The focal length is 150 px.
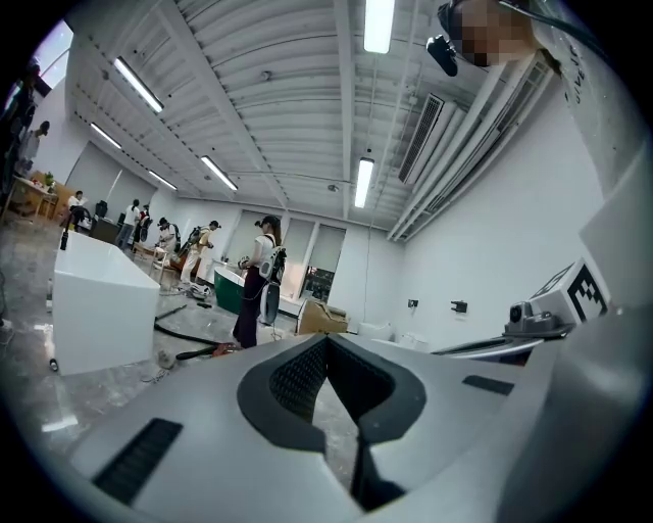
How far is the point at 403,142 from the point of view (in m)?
1.645

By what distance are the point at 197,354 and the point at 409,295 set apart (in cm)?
325.8

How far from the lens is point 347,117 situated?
1.372 meters

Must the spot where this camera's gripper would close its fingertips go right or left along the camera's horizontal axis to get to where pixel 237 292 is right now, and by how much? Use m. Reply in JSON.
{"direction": "left", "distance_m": 1.622}

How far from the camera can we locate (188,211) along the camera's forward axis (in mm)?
4486

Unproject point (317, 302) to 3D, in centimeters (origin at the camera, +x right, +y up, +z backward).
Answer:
(-13.9, -75.0, -255.2)

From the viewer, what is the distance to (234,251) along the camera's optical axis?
423.5cm

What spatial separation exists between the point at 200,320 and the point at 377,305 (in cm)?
348.9

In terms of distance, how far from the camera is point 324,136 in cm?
191.2

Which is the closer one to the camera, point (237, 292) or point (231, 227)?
point (237, 292)

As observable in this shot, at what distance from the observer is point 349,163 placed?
207.3 centimetres

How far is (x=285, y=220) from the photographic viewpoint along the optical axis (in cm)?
428.4

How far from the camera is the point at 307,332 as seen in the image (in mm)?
2424

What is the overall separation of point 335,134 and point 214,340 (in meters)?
3.059

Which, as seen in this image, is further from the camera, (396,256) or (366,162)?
(396,256)

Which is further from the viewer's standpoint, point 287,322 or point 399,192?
point 287,322

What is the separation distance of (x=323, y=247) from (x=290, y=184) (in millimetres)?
1813

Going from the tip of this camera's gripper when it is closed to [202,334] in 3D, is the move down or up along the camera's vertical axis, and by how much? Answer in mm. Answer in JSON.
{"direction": "down", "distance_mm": 820}

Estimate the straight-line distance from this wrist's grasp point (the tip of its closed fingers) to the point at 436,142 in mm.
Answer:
2229

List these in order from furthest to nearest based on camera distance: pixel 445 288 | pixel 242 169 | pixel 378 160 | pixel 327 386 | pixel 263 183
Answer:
pixel 263 183
pixel 242 169
pixel 378 160
pixel 445 288
pixel 327 386

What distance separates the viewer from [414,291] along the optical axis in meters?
2.614

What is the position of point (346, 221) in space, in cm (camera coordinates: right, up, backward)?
(55.4, 102.5, -411.0)

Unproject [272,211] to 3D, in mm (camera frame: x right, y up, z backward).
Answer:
(-1584, 1397, -4360)

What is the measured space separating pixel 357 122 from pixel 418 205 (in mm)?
1718

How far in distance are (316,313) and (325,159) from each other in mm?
2622

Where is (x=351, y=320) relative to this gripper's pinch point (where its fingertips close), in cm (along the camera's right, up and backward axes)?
(59.9, -141.8, -339.6)

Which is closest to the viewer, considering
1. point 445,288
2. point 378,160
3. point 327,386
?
point 327,386
